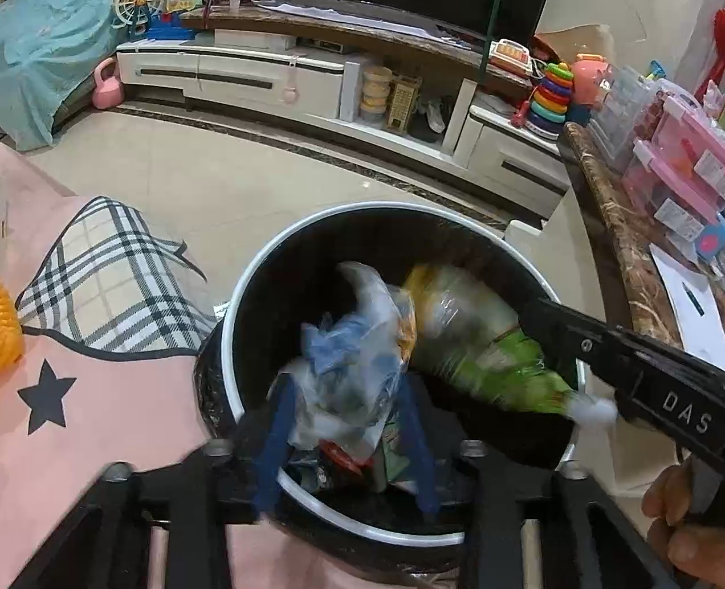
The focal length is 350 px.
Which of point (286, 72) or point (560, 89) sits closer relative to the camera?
point (560, 89)

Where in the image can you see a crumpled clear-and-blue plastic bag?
[355, 353]

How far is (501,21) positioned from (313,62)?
623 millimetres

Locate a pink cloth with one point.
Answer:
[74,404]

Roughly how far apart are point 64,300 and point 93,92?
68.10 inches

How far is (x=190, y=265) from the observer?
0.254 m

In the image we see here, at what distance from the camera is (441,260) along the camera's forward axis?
249 mm

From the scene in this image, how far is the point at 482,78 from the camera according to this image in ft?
2.765

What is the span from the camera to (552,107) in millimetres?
801

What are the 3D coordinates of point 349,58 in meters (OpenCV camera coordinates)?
(-0.032, -0.765, 0.957)

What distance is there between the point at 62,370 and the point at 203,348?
9.1 cm

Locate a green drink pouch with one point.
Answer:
(480, 344)

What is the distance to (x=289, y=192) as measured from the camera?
100.3 centimetres

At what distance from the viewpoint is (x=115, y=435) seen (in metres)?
0.134

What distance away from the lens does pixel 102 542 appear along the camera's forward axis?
0.041 metres

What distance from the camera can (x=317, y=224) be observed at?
0.678 ft

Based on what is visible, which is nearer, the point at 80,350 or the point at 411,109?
the point at 80,350

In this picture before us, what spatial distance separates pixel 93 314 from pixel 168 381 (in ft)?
0.235

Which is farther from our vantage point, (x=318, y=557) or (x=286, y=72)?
(x=286, y=72)

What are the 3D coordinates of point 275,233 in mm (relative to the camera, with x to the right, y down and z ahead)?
(-231, -161, 905)

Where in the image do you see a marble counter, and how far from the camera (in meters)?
[616,238], 0.387 meters
